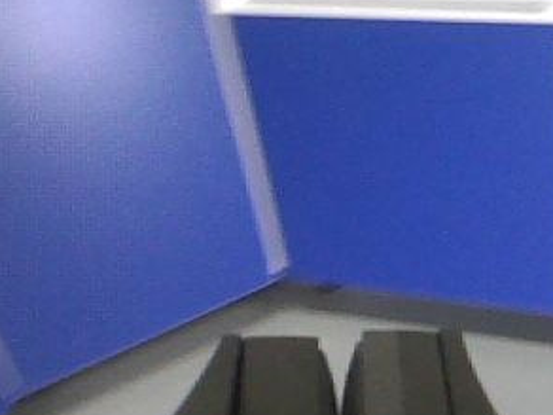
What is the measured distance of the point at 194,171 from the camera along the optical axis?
1150mm

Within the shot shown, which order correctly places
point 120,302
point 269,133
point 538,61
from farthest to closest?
point 120,302, point 269,133, point 538,61

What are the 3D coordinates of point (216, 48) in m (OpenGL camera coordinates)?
(-0.067, 0.182, -1.066)

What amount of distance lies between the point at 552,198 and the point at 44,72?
580mm

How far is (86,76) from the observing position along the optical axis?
102.5 cm

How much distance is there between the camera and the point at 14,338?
3.858 feet

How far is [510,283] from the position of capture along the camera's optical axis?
1.17m

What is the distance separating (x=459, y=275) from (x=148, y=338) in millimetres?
418

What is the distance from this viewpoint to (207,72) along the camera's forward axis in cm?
108.3

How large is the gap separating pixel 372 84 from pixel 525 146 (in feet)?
0.61

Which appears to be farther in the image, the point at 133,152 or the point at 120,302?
the point at 120,302

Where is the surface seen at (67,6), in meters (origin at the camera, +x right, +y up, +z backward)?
(-0.215, 0.208, -0.976)

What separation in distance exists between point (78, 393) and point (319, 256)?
380 millimetres

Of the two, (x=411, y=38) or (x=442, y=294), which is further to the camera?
(x=442, y=294)

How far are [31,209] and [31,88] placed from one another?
0.500 feet

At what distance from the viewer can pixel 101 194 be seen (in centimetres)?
111.4

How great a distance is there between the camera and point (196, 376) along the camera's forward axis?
1.30m

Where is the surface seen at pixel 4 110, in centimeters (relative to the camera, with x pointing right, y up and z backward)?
(-28.7, 10.3, -101.1)

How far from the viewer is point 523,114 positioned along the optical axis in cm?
99.2

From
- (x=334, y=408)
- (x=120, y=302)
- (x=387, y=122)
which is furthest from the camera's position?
(x=120, y=302)

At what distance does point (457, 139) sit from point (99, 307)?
0.50 meters

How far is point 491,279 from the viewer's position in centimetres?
117.8

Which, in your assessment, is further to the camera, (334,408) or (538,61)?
(538,61)
